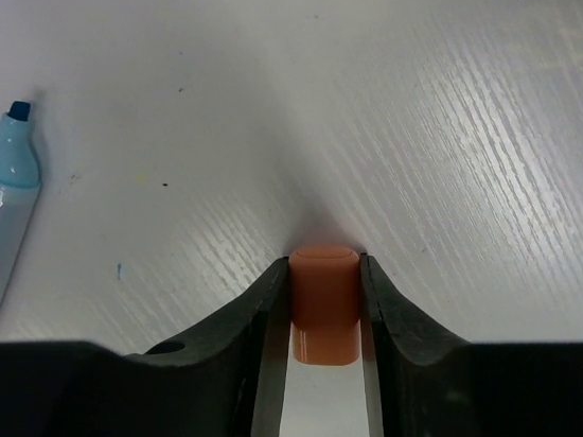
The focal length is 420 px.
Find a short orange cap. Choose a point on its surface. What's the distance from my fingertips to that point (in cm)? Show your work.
Where the fingertips would meet: pixel (326, 266), depth ~ 14.9 cm
Short orange cap: pixel (324, 310), depth ~ 13.5 cm
Forward = object depth - fingertip depth = 13.5 - 14.9 = -1.4 cm
Right of the fingertips ~ 0.0 cm
Down from the fingertips ~ 1.2 cm
Total distance = sqrt(forward**2 + right**2 + down**2) = sqrt((-1.4)**2 + 0.0**2 + 1.2**2) = 1.8 cm
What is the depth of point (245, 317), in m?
0.09
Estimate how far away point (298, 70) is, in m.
0.13
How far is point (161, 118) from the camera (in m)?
0.14
